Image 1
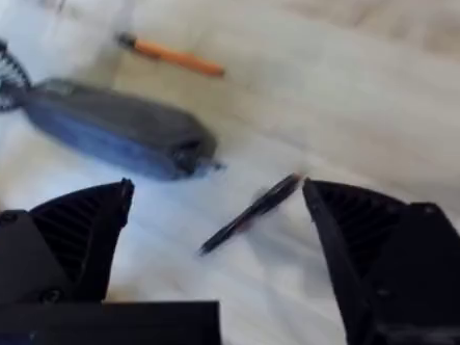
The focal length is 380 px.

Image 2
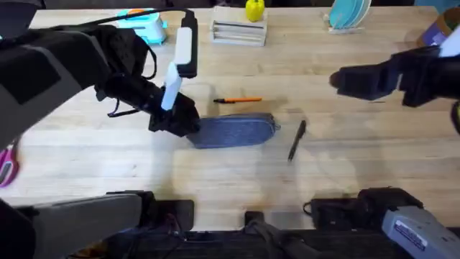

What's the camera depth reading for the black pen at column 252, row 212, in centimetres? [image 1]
40.2
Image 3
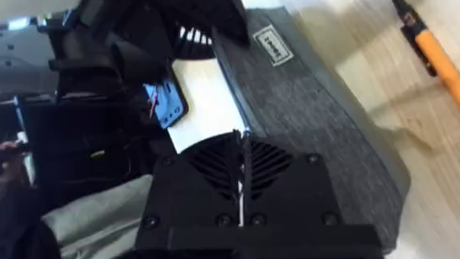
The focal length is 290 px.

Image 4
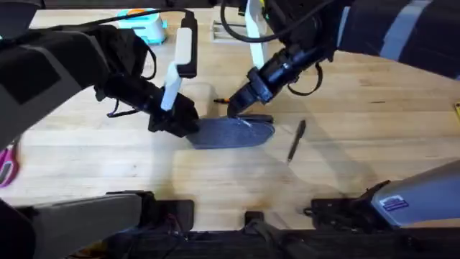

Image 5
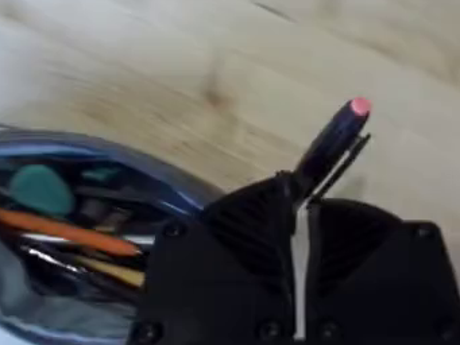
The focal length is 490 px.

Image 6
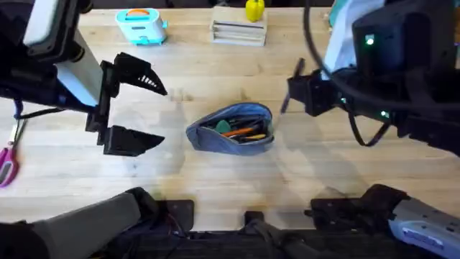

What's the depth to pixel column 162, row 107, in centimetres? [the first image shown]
40.5
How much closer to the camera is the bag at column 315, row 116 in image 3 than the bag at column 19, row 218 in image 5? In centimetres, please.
12.0
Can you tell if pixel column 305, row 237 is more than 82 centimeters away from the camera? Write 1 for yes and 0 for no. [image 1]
0
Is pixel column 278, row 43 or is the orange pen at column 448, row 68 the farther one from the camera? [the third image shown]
pixel column 278, row 43
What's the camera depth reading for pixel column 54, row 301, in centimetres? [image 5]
30.8
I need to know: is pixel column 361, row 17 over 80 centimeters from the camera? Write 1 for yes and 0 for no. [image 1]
0
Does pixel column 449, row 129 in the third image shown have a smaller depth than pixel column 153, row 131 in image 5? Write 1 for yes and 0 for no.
1
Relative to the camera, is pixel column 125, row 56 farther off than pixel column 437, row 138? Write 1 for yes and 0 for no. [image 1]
1
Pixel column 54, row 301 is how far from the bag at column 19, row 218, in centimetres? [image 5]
6.6
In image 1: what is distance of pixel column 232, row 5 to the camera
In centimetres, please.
42.7
